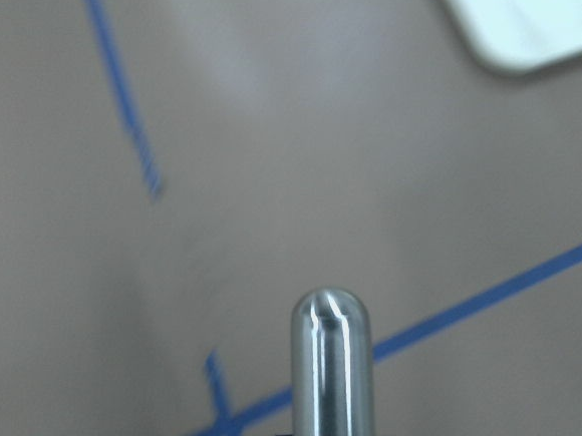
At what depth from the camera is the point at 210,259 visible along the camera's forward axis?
314 mm

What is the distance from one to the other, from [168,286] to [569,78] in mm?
347

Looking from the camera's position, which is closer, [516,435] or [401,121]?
[516,435]

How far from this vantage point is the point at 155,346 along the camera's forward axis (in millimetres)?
295

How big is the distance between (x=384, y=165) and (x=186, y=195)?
0.474 feet

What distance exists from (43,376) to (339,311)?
239mm

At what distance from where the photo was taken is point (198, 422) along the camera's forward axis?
28.0cm

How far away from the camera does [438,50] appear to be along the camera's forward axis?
0.375 m

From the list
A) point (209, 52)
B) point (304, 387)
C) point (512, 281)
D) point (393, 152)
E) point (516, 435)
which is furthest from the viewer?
point (209, 52)

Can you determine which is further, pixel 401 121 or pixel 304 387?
pixel 401 121

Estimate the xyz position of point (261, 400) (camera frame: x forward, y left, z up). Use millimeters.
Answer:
(284, 18, -111)

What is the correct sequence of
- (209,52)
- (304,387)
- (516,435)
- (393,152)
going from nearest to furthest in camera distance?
(304,387)
(516,435)
(393,152)
(209,52)

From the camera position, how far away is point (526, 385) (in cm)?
29.0

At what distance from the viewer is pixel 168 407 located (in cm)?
28.3

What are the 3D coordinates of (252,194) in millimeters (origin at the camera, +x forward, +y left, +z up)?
(331, 27, 16)

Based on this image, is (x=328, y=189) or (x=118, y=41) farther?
(x=118, y=41)

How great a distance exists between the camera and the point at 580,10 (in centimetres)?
38.5

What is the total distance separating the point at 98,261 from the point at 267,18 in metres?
0.233

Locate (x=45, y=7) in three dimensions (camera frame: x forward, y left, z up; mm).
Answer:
(384, 201, 173)

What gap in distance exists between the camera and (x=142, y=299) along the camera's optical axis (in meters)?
0.305

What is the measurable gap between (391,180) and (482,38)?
151 mm

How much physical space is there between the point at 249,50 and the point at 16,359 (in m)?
0.272

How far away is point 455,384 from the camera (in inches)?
11.38
